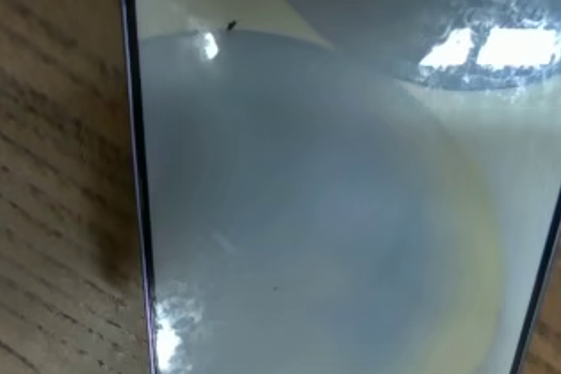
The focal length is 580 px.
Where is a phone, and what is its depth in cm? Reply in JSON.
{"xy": [367, 72], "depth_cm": 9.0}
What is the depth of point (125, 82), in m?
0.098
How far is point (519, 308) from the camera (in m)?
0.111
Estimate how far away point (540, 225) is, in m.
0.103
